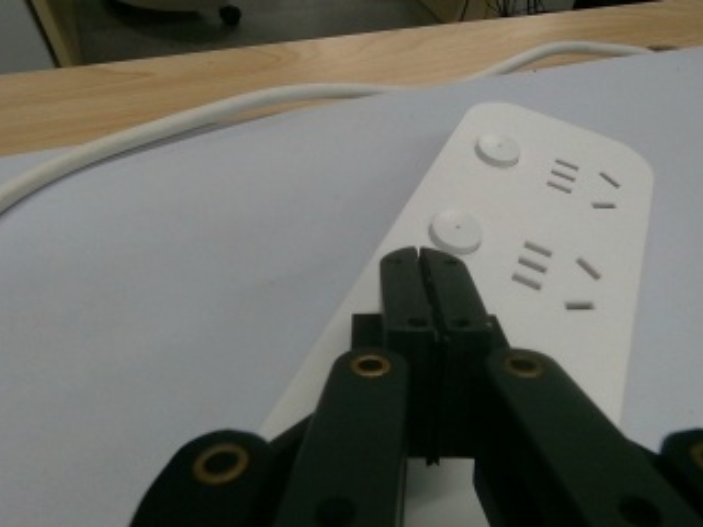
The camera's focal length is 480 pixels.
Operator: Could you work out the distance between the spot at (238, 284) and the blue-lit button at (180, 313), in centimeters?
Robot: I don't see the blue-lit button anywhere in the frame.
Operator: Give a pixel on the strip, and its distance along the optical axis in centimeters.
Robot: (563, 236), 13.4 cm
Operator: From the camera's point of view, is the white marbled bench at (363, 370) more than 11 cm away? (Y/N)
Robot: I can't see the white marbled bench here.
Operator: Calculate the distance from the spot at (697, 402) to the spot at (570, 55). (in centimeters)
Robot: approx. 21.8 cm
